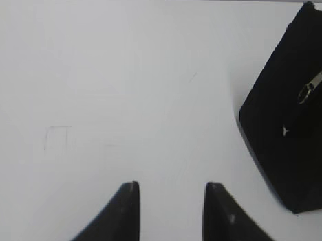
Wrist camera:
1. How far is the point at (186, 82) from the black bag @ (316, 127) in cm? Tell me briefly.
Straight line: 21.5 cm.
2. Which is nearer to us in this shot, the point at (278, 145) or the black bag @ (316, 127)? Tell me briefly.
Closer: the black bag @ (316, 127)
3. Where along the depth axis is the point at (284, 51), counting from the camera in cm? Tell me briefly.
Roughly 32.8 cm from the viewpoint.
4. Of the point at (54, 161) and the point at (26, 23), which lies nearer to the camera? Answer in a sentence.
The point at (54, 161) is closer.
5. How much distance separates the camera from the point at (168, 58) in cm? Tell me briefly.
Close to 51.4 cm.
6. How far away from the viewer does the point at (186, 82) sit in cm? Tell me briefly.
About 48.1 cm.
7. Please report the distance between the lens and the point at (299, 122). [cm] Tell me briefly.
Depth: 31.9 cm.
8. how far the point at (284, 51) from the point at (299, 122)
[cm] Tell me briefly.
Roughly 7.1 cm in a straight line.
